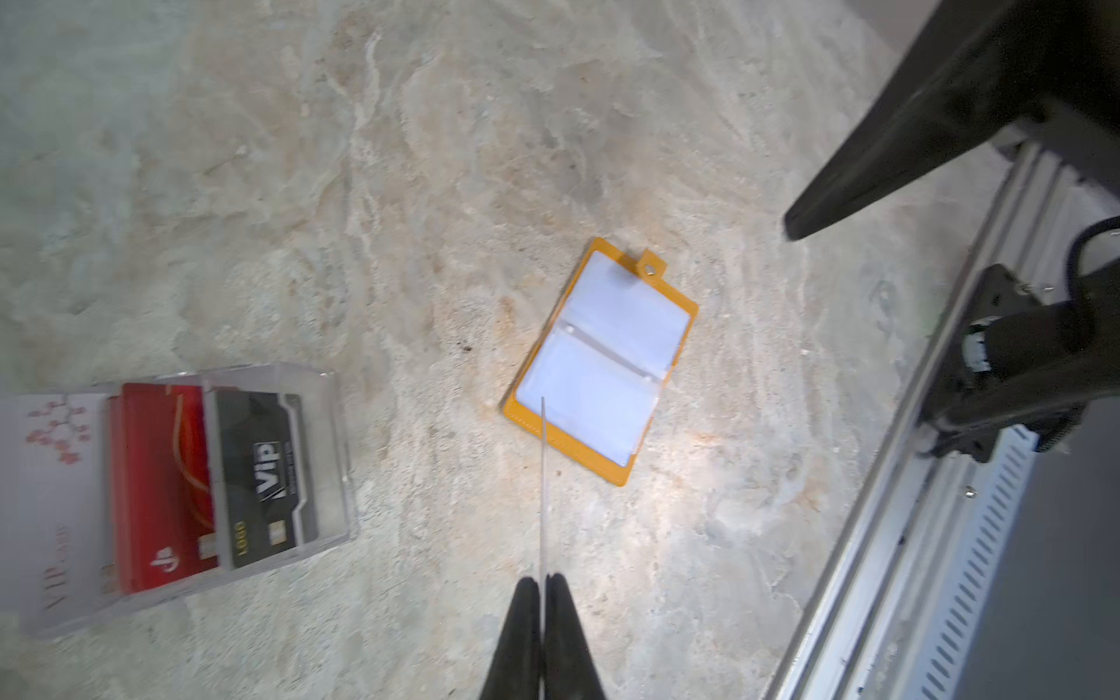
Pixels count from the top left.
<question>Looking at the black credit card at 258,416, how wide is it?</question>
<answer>0.05m wide.</answer>
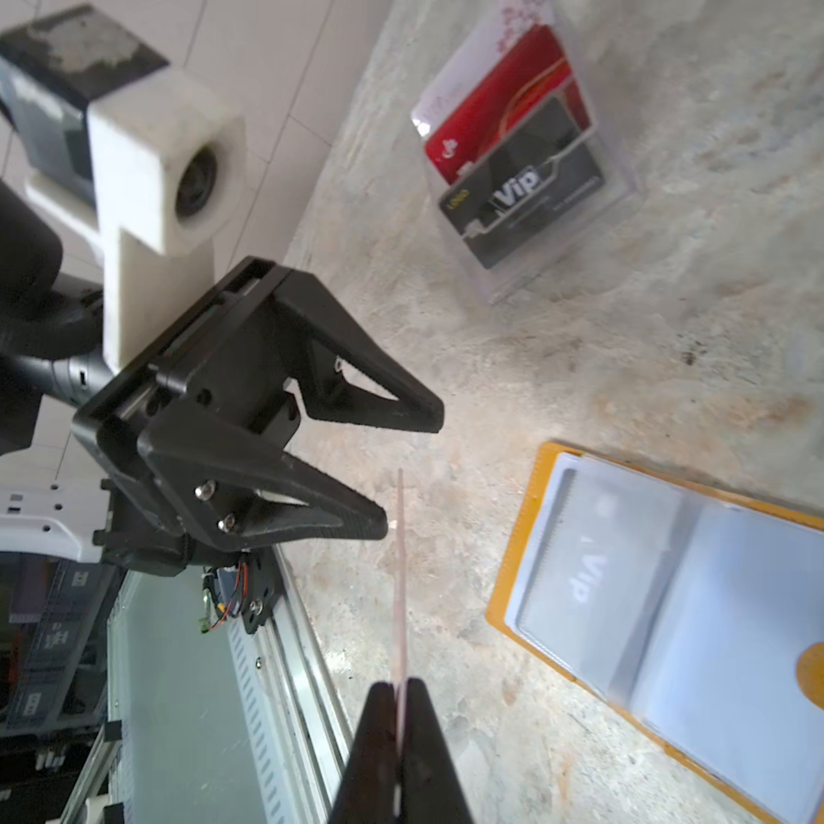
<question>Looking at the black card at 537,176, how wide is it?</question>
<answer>0.05m wide.</answer>
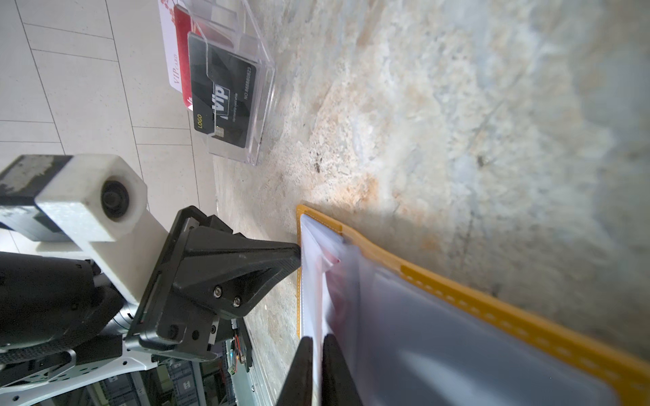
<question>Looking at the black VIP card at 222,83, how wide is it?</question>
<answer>0.06m wide.</answer>
